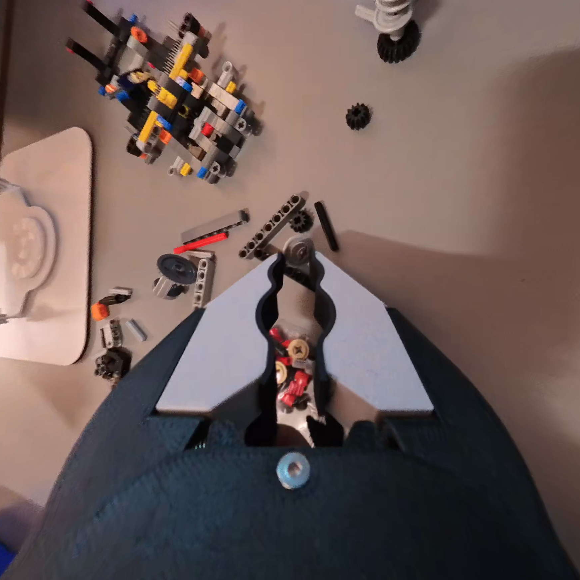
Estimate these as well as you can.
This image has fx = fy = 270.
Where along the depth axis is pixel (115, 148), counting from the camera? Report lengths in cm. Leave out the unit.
24.1
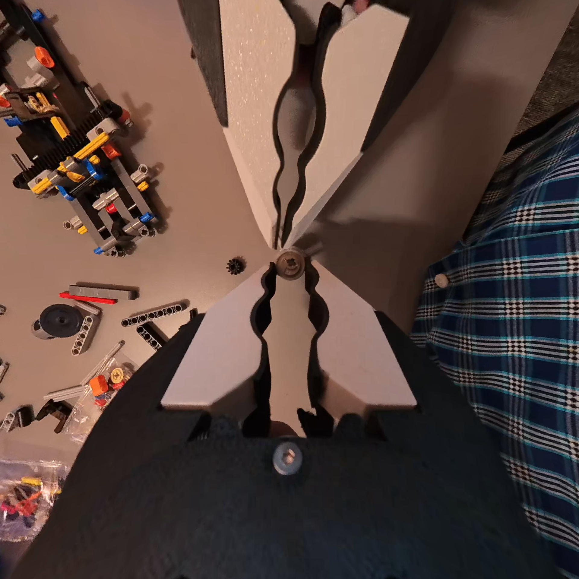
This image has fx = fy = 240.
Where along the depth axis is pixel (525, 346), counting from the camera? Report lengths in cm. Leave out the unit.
11.8
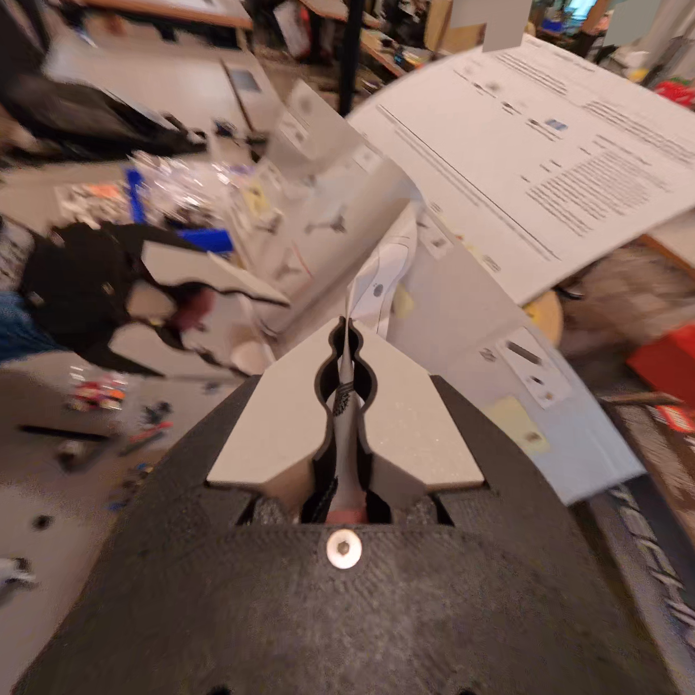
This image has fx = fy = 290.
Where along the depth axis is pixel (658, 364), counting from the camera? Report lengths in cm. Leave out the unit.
159.4
